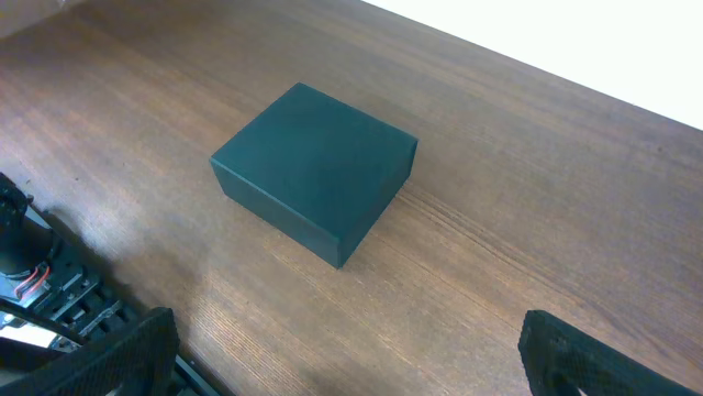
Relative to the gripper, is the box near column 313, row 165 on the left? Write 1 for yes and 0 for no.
1
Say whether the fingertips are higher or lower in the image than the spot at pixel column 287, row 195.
lower
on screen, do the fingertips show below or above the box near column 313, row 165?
below
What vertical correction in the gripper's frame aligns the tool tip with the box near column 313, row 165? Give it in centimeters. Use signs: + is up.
-7.8
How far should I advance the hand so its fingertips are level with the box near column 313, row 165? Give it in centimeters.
34.9
